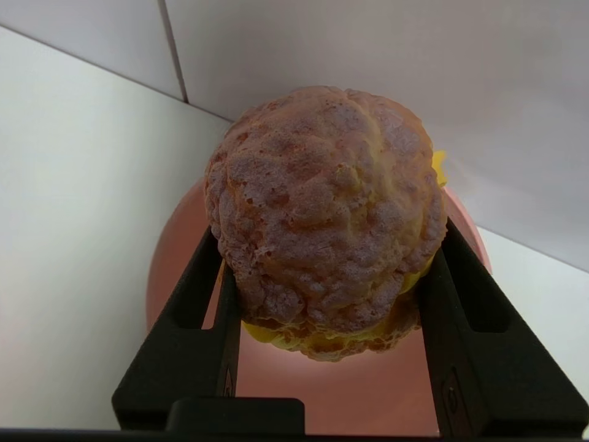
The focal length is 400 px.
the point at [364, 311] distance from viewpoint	4 inches.
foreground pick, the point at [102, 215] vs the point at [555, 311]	The point at [102, 215].
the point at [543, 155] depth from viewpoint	7 inches.
